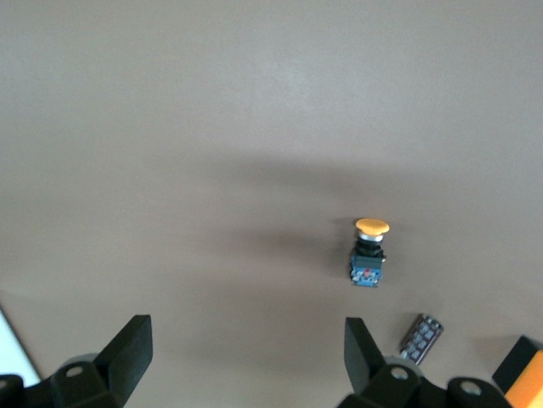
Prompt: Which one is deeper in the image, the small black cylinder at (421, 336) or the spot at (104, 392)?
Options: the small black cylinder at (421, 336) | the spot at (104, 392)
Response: the small black cylinder at (421, 336)

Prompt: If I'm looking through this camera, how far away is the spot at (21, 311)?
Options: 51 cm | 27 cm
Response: 51 cm

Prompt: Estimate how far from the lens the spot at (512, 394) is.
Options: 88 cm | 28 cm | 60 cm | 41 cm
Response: 41 cm

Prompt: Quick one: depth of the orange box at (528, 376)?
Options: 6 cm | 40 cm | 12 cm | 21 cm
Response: 40 cm

